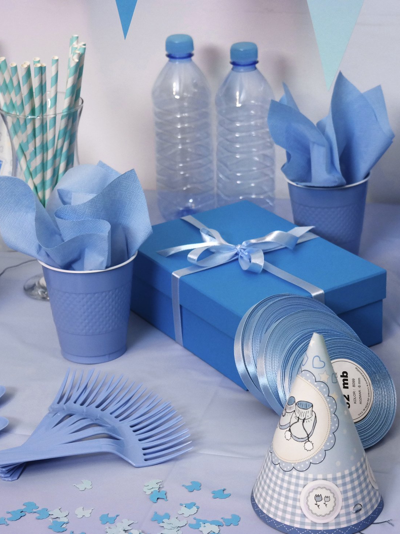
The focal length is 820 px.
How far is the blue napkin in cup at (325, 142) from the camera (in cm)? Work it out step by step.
Endpoints: (269, 132), (393, 133)
True size ≈ 16.6 cm
Apparent size = √((393 - 269)² + (133 - 132)²) = 124 px
Depth = focal length × true size / apparent size = 820 × 16.6 / 124 = 109.8 cm
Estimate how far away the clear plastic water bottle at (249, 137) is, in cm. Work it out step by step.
Endpoints: (243, 42), (245, 199)
True size ≈ 26.1 cm
Apparent size = √((245 - 243)² + (199 - 42)²) = 157 px
Depth = focal length × true size / apparent size = 820 × 26.1 / 157 = 136.3 cm
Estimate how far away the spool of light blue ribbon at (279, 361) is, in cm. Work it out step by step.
Endpoints: (236, 333), (396, 396)
True size ≈ 16.8 cm
Apparent size = √((396 - 236)² + (396 - 333)²) = 172 px
Depth = focal length × true size / apparent size = 820 × 16.8 / 172 = 80.1 cm
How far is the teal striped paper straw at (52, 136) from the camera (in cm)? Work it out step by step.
Endpoints: (53, 56), (48, 196)
True size ≈ 17.5 cm
Apparent size = √((53 - 48)² + (196 - 56)²) = 140 px
Depth = focal length × true size / apparent size = 820 × 17.5 / 140 = 102.5 cm
